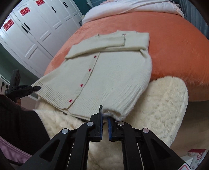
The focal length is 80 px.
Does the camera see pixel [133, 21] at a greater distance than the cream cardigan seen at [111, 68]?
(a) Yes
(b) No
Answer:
(a) Yes
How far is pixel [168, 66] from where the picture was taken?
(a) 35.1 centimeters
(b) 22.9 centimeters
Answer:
(b) 22.9 centimeters
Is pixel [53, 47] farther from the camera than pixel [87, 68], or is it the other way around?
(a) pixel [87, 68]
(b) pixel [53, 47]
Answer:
(b) pixel [53, 47]
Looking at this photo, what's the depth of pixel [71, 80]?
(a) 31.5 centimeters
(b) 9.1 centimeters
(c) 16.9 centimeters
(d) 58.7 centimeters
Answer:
(a) 31.5 centimeters
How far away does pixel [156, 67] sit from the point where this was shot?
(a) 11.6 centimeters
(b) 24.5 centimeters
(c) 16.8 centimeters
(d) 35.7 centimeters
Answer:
(b) 24.5 centimeters
